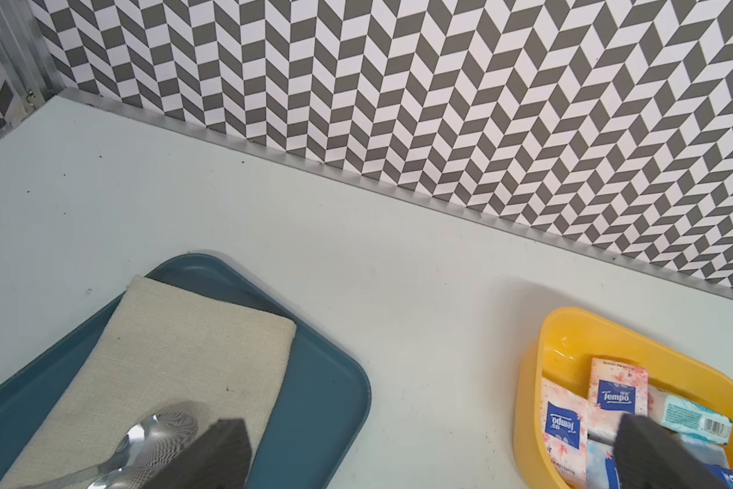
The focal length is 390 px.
Distance from the claw tips to the dark-blue tray at [324, 405] is estimated at 27.6 centimetres.
In the left-right direction, the beige cloth at [198, 352] is displaced from the claw by 17.2 centimetres left.
With respect to the fingers, the yellow storage box at [530, 375] is located on the right.
Measured along the approach axis, the fingertips are short of the beige cloth at [198, 352] by 16.9 centimetres.
Along where the gripper points, the separation between its tips and the yellow storage box at [530, 375] is 18.4 centimetres.
